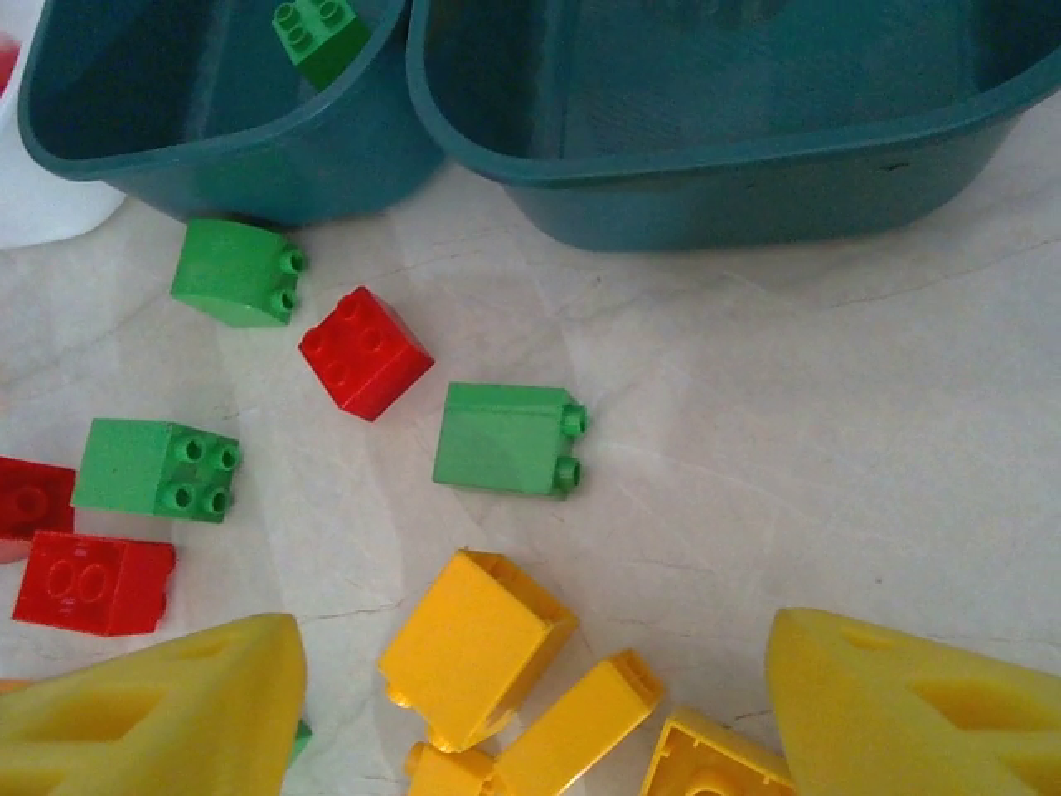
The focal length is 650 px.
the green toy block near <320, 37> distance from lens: 25.7 centimetres.
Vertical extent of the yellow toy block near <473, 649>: 3.2 centimetres.
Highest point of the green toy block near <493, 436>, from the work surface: 1.6 centimetres.
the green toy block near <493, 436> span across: 4.0 centimetres.
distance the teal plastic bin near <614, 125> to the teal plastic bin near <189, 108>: 20.0 centimetres.
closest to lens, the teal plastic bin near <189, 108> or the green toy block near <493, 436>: The green toy block.
